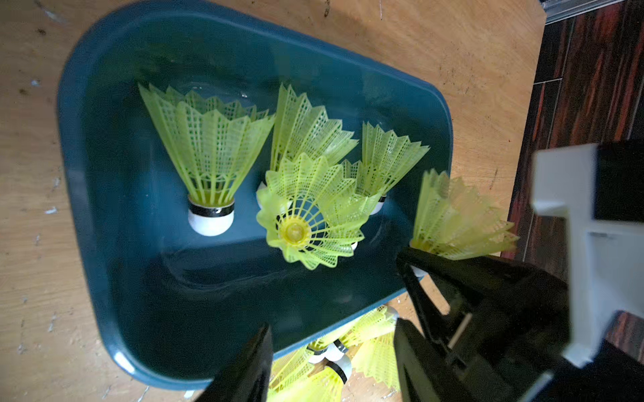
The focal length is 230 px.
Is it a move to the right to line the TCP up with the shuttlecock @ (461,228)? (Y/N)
Y
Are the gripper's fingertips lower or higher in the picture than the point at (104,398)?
higher
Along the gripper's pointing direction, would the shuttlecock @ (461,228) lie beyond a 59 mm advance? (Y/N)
Y
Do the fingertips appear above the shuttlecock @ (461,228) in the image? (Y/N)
N
